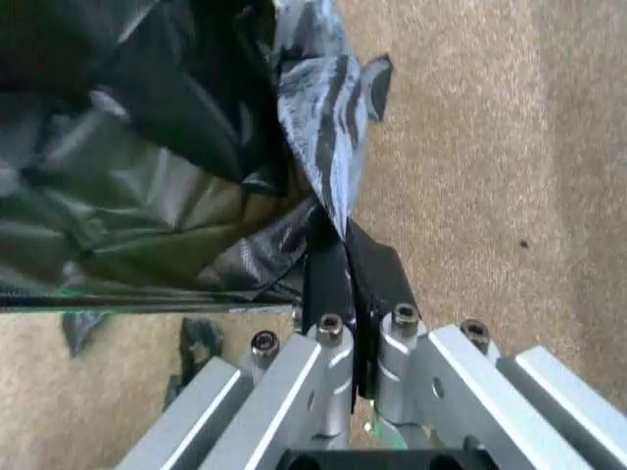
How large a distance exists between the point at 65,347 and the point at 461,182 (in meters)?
0.501

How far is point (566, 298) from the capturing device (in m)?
0.316

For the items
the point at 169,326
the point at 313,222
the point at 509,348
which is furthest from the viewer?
the point at 169,326

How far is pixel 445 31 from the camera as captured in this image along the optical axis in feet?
1.309

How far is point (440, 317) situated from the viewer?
332mm

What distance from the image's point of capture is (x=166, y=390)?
36.4 cm

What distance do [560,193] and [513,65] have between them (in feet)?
0.415

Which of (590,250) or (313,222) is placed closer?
(313,222)

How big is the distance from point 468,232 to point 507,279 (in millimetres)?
52

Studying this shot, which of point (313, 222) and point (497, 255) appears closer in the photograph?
point (313, 222)

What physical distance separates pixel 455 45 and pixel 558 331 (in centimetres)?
26.9

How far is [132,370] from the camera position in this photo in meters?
0.376

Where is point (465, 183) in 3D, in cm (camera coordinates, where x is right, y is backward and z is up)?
(17.4, -35.9, 4.5)

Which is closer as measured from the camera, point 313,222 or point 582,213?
point 313,222

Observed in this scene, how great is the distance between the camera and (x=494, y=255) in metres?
0.337

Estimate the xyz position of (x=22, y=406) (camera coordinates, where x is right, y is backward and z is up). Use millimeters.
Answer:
(-354, -389, -156)

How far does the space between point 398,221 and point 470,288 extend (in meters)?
0.091

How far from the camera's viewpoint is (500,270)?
13.10 inches

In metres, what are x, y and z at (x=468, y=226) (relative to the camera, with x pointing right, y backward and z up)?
(0.172, -0.348, 0.009)

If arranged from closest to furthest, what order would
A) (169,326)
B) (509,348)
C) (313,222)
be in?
(313,222) → (509,348) → (169,326)

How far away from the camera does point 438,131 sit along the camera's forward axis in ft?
1.234

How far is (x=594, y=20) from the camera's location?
371mm

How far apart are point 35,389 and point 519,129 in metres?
0.621
